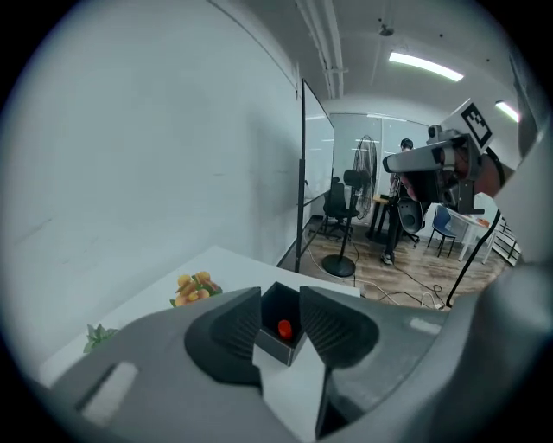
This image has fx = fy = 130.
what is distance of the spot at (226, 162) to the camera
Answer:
Close to 60.1 cm.
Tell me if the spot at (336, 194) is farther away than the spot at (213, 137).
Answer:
Yep
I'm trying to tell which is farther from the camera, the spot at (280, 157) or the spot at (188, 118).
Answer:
I think the spot at (280, 157).
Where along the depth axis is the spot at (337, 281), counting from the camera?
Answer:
It's 122.4 cm away.
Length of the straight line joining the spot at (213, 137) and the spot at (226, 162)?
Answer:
~13.7 cm
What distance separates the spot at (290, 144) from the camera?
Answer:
125.9 cm.
